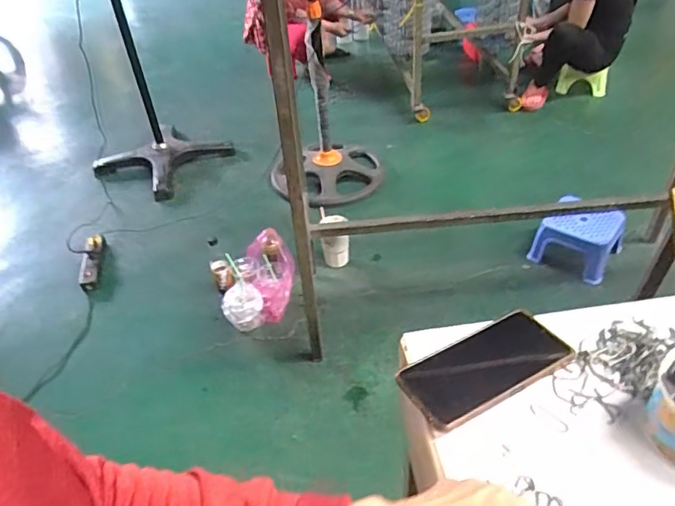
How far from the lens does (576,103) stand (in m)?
2.535

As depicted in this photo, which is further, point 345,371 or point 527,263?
point 527,263

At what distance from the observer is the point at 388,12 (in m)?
2.625

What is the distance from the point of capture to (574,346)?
53.3 cm

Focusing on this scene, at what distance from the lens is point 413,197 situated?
2.302 metres

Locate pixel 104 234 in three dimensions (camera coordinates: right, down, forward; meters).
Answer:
(-0.865, -0.068, 1.948)

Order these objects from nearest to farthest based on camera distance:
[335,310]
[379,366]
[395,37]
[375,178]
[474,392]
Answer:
[474,392]
[379,366]
[335,310]
[375,178]
[395,37]

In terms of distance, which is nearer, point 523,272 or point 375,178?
point 523,272

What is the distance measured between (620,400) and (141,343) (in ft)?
4.776

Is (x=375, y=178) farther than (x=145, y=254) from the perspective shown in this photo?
Yes

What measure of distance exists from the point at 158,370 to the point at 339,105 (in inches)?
68.75

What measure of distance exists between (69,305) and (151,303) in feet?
1.037

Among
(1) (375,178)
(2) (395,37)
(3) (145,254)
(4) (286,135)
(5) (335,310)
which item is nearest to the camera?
(4) (286,135)

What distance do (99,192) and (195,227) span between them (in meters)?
0.549

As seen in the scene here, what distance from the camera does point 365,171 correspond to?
88.95 inches

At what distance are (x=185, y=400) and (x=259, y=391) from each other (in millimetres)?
209

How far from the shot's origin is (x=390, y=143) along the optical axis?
2501mm

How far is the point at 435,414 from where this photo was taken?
0.474 meters

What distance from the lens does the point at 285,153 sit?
106.7 cm

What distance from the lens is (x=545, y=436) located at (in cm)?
46.5

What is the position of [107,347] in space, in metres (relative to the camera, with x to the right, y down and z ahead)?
(-0.733, 0.302, 1.670)

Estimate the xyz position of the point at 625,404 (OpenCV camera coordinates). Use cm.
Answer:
(26.7, 14.0, 48.5)

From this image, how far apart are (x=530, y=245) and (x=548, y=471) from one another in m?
1.440
